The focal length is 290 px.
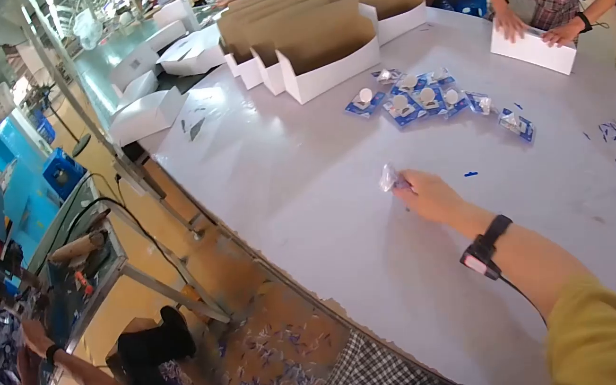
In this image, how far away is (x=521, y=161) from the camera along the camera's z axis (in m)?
0.485

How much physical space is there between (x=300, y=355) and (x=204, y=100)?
1.040 m

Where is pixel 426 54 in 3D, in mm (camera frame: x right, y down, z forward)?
(350, -431, 766)

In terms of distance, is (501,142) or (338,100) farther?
(338,100)

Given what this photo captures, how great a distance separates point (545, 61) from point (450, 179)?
57.9 centimetres

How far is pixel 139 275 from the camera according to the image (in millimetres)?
744

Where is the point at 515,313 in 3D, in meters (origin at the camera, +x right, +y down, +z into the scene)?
(0.318, 0.193, 0.339)

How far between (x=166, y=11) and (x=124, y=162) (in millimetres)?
1021

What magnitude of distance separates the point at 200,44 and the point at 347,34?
2.344 feet

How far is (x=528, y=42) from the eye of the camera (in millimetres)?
593

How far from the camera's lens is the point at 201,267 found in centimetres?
138.2

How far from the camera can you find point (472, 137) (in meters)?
0.552

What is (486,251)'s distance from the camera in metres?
0.331

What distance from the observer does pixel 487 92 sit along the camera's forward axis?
606mm

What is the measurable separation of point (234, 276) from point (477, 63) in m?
1.322

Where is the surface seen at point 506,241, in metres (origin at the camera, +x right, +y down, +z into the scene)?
(0.257, 0.065, 0.311)

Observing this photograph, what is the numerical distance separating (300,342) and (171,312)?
595mm

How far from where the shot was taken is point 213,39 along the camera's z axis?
42.31 inches

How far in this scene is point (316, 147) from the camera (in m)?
0.671
